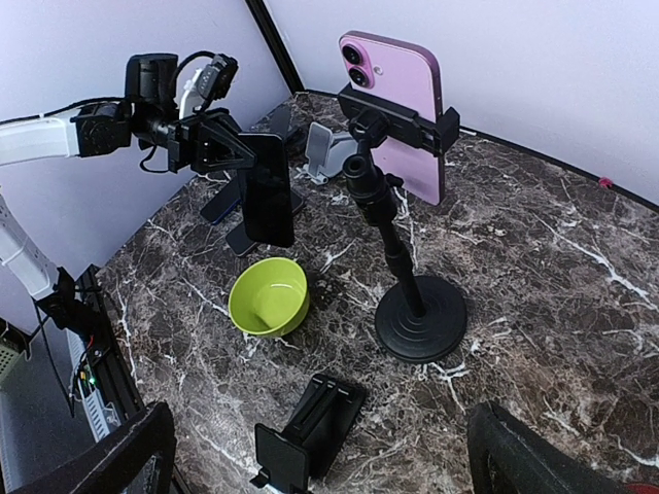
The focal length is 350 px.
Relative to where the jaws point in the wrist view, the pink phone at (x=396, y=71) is 10.0 cm up.
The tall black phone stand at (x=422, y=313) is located 31.6 cm from the end effector's fingertips.
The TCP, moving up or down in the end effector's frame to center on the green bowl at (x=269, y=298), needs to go 18.7 cm down.
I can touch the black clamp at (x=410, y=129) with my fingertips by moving 5.7 cm to the right, 6.4 cm up and 16.5 cm forward.
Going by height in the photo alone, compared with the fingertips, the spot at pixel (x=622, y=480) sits lower.
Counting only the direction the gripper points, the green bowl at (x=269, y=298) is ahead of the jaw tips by 34.6 cm.
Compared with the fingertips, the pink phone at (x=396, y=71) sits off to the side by 4.5 cm to the right.
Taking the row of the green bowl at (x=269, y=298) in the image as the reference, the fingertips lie below it.
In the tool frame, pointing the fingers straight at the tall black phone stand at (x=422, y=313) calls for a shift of 11.6 cm to the right and 14.7 cm down.
